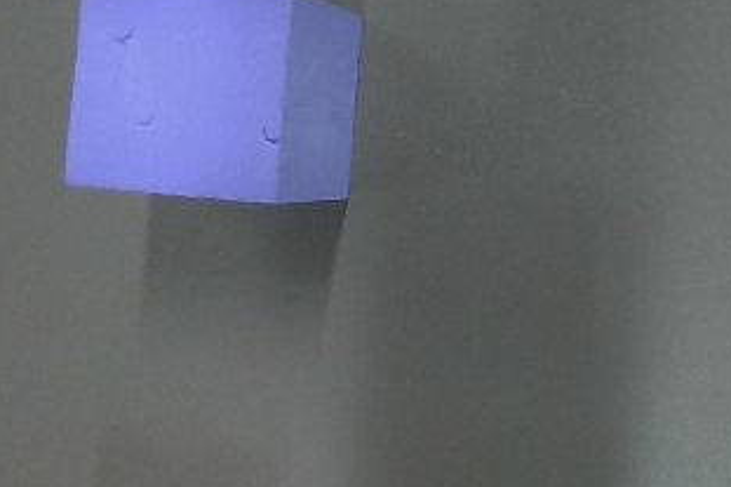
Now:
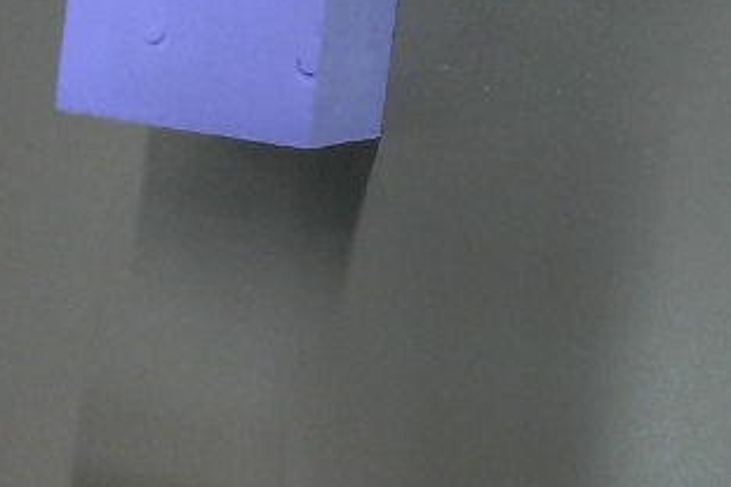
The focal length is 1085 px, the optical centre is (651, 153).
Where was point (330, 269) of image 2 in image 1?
[309, 317]
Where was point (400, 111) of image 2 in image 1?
[364, 175]
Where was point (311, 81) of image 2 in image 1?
[275, 146]
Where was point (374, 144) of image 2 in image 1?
[342, 205]
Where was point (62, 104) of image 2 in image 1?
[69, 179]
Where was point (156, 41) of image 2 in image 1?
[146, 122]
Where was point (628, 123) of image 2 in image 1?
[562, 172]
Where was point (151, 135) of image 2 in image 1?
[150, 207]
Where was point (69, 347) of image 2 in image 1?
[86, 401]
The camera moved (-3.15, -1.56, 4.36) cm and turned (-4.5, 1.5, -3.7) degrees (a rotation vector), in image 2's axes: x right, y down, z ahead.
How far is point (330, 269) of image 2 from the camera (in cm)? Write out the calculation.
In image 1: (309, 317)
Lens distortion: small
Corrected for the turn = (309, 317) rotated by (4.5, -1.5, 3.7) degrees = (273, 209)
Shift in y = 209 − 269 = -60 px
Pixels from centre = 209 − 153 = 56 px
Depth = (focal length × move down − pixels from centre × move ahead) ÷ shift = (1085 × (-1.56) − 56 × 4.36) ÷ (-60) = (-1692.6 − 244.16) ÷ (-60) = -1936.76 ÷ (-60) = 32.3 cm
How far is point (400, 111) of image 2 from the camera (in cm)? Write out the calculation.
In image 1: (364, 175)
Lens distortion: small
Corrected for the turn = (364, 175) rotated by (4.5, -1.5, 3.7) degrees = (335, 70)
Shift in x = 335 − 400 = -65 px
Pixels from centre = 335 − 651 = -316 px
Depth = (focal length × move right − pixels from centre × move ahead) ÷ shift = (1085 × (-3.15) − (-316) × 4.36) ÷ (-65) = (-3417.75 − (-1377.76)) ÷ (-65) = -2039.99 ÷ (-65) = 31.4 cm
